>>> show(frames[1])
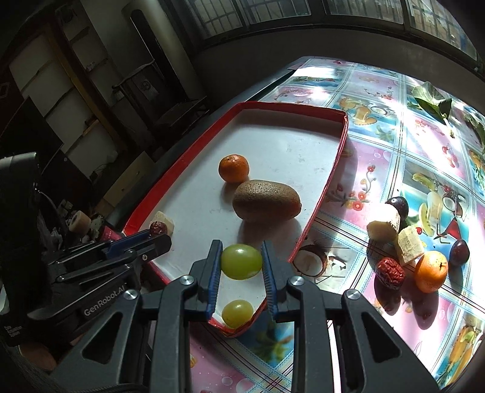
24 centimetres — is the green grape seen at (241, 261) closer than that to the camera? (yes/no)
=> Yes
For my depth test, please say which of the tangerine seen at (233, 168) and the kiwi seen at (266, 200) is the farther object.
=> The tangerine lies farther out.
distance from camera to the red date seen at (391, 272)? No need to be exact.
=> Roughly 10 centimetres from the viewpoint.
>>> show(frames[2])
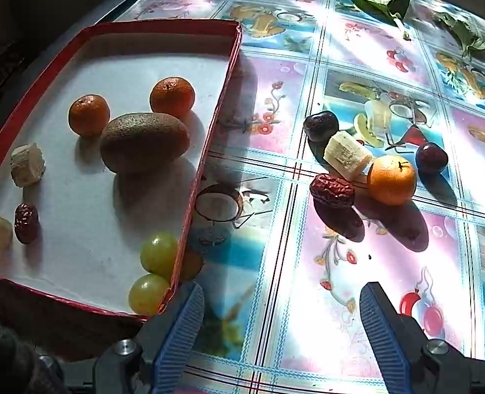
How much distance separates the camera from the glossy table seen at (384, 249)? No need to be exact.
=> I'd estimate 18 centimetres.
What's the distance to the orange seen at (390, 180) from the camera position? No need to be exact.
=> Maybe 18 centimetres.
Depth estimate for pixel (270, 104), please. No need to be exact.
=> The depth is 26 centimetres.
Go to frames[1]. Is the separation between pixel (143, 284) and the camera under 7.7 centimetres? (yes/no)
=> No
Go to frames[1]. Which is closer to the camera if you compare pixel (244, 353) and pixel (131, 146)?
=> Pixel (244, 353).
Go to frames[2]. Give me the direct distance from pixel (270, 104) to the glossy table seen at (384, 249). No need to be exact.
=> Estimated: 15 centimetres.
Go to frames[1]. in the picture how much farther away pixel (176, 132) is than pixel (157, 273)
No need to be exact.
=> My estimate is 105 centimetres.
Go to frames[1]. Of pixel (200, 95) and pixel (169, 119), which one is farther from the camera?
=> Pixel (200, 95) is further away.
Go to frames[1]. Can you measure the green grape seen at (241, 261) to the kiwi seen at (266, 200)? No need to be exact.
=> Roughly 7 centimetres in a straight line.
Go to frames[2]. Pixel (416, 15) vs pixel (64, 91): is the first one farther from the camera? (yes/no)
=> Yes
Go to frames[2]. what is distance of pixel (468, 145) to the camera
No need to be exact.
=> Approximately 24 centimetres.
